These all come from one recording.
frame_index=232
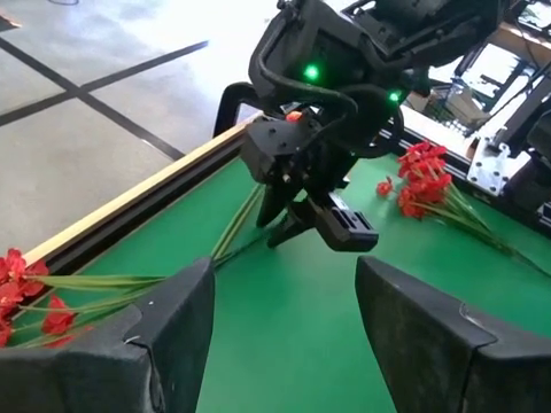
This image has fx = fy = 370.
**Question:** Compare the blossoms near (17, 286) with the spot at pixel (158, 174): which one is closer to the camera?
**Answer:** the blossoms near (17, 286)

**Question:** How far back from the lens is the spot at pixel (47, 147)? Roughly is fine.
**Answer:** 1567 millimetres

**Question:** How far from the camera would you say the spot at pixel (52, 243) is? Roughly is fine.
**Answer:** 320 millimetres

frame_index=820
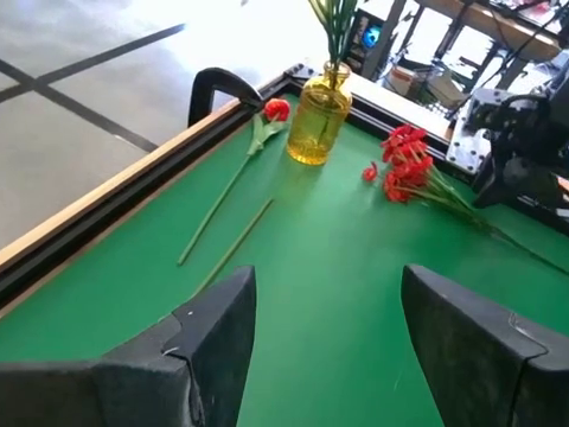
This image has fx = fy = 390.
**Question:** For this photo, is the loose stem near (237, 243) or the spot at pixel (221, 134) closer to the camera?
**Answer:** the loose stem near (237, 243)

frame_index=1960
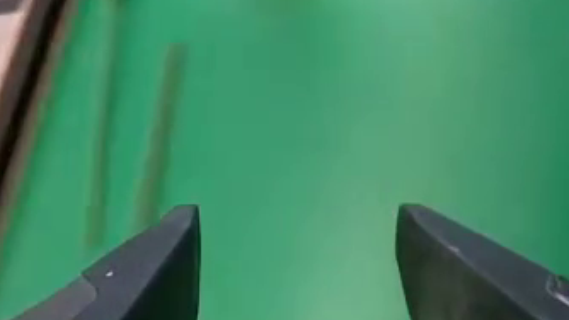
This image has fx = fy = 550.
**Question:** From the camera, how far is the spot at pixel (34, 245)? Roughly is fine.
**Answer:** 328 millimetres

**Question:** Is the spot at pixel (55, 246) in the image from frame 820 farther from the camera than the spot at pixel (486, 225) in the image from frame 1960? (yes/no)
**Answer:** yes

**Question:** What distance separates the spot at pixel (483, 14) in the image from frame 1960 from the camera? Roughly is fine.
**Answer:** 303 millimetres

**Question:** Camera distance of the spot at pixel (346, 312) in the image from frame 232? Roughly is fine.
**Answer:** 378 millimetres

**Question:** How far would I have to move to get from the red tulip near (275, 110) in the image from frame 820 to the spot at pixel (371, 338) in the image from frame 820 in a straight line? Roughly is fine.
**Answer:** 335 millimetres

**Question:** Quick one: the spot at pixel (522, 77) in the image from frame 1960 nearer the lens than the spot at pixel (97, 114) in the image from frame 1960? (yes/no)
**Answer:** yes

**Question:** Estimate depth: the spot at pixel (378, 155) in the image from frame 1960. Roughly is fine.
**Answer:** 289 millimetres

